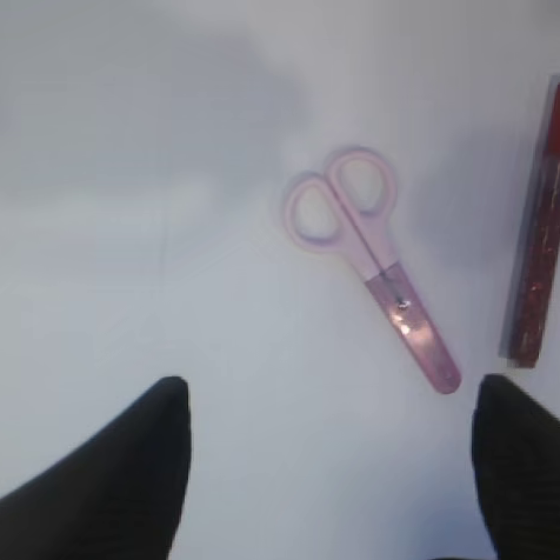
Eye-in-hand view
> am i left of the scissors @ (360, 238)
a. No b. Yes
b
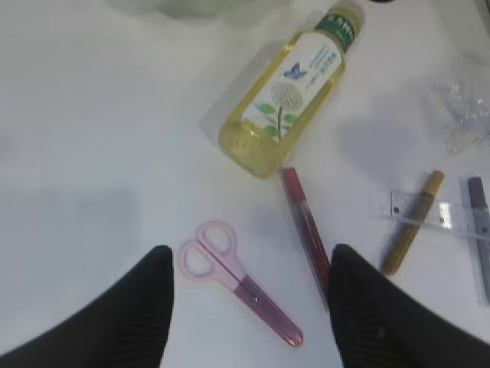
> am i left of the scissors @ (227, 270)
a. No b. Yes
a
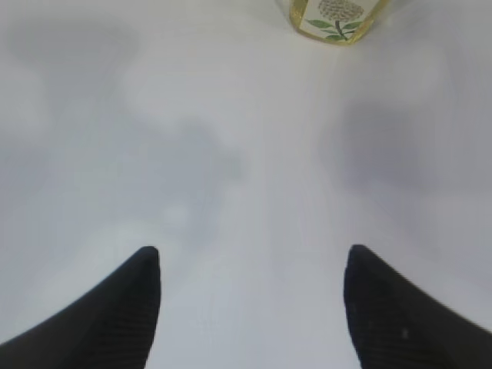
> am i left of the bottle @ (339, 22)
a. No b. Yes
b
